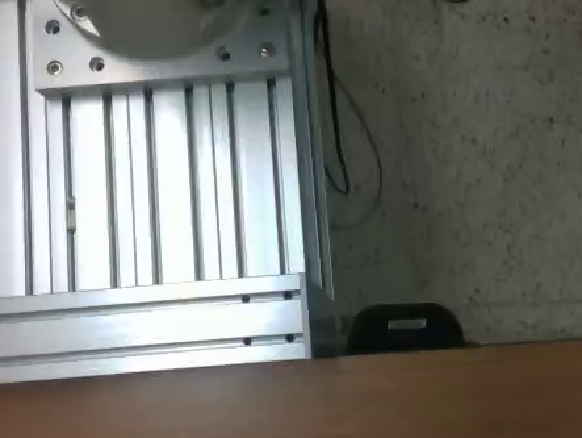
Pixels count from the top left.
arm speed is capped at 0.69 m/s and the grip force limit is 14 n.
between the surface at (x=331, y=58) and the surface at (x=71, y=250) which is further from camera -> the surface at (x=331, y=58)
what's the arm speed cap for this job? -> 0.69 m/s
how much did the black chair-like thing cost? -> i can't tell its price from a photo.
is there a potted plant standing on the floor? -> no, there's no potted plant on the floor.
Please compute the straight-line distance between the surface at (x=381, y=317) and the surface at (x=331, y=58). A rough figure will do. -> approximately 30 in
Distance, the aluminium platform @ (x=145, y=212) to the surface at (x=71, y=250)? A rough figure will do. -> approximately 2 in
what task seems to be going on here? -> no clear task under way
